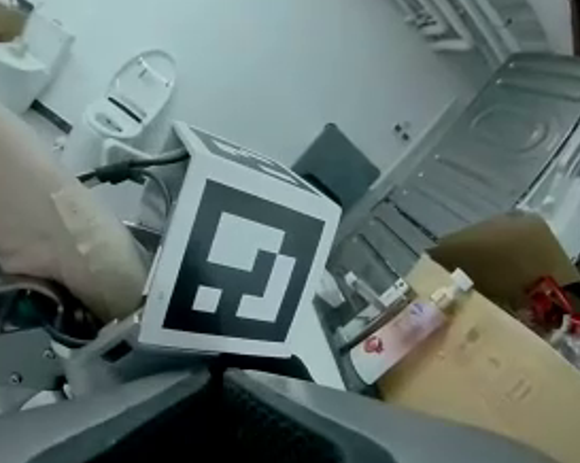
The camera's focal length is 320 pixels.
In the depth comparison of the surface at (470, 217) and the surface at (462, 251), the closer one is the surface at (462, 251).
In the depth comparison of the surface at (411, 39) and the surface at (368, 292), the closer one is the surface at (368, 292).
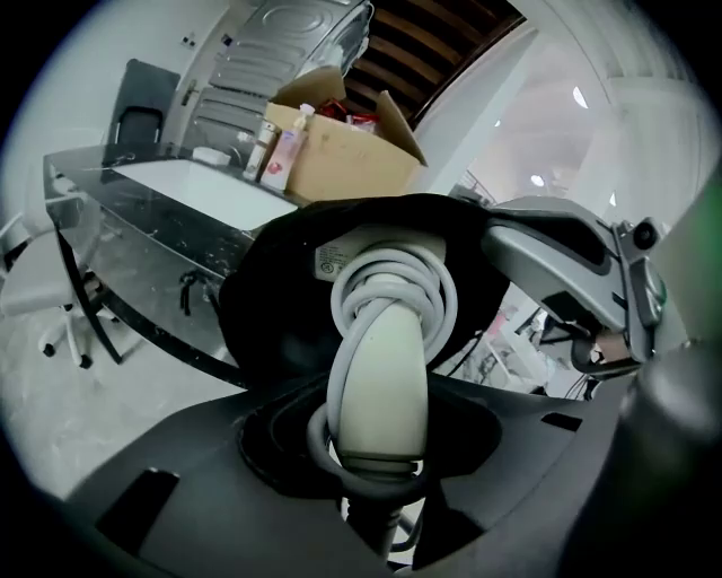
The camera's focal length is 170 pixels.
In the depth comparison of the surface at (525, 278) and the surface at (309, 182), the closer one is the surface at (525, 278).
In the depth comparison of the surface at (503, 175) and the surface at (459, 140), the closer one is the surface at (459, 140).
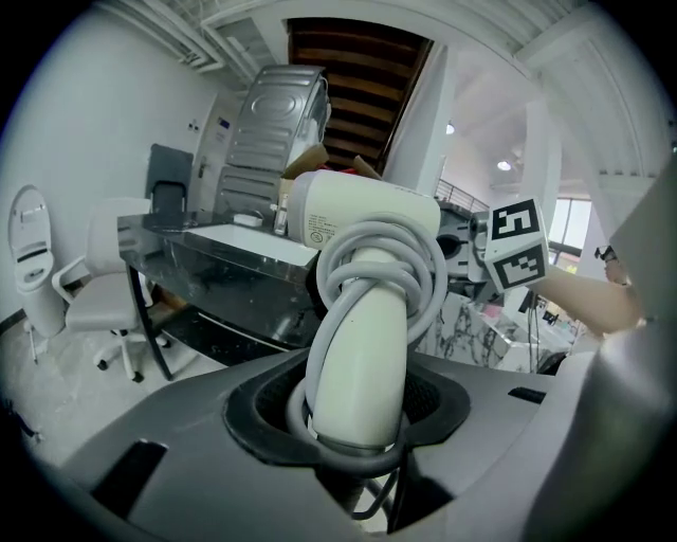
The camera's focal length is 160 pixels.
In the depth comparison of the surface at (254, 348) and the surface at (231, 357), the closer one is the surface at (231, 357).
